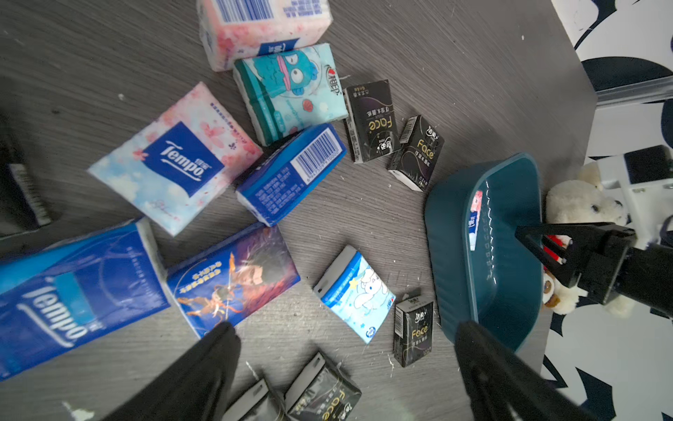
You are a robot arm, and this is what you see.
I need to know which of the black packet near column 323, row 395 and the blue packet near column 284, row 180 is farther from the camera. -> The black packet.
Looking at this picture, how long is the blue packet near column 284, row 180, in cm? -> ~7.4 cm.
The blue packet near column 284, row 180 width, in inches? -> ~1.3 in.
